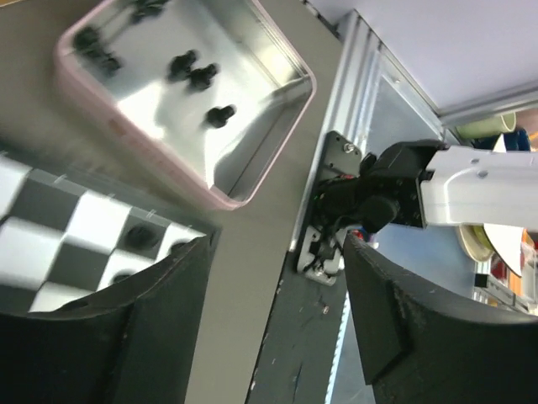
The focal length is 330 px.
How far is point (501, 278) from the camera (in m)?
0.740
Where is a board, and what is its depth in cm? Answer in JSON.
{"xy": [79, 231], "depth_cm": 24.1}
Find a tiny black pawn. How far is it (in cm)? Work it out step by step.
Location: (140, 237)
Edges: (126, 237), (157, 237)
Span in pixels = 157 - 126 = 31 px
True span ≈ 2.5 cm
Depth = focal length × true span / span in pixels = 330 × 2.5 / 31 = 26.6 cm
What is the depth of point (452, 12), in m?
0.475
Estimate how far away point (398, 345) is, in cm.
8.1
